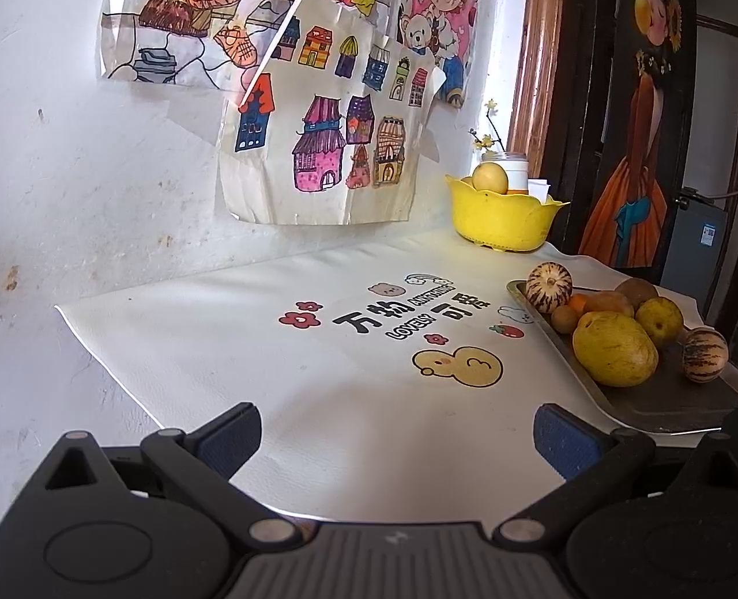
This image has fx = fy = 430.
<question>Camera distance of the point at column 341, row 503? (in inches) Roughly is fine.</question>
<answer>6 in, roughly.</answer>
<question>Camera distance of the big yellow melon at column 614, row 349? (in inches) Roughly is fine.</question>
<answer>10 in, roughly.</answer>
<question>Camera distance of the yellow basket at column 500, row 221? (in inches) Roughly is fine.</question>
<answer>25 in, roughly.</answer>
<question>Camera distance of the white printed mat at column 290, row 364? (in inches) Roughly is fine.</question>
<answer>10 in, roughly.</answer>
<question>Camera distance of the point at column 669, row 262? (in inches) Roughly is fine.</question>
<answer>60 in, roughly.</answer>
<question>Camera distance of the metal tray at column 665, row 411? (in inches) Roughly is fine.</question>
<answer>10 in, roughly.</answer>
<question>For the log: distance between the metal tray at column 665, row 411 and the white printed mat at column 290, row 364? (in inches) Roughly is fine.</question>
<answer>Roughly 10 in.</answer>
<question>What is the depth value of the point at column 345, row 284? (in inches) Roughly is fine.</question>
<answer>Around 16 in.</answer>
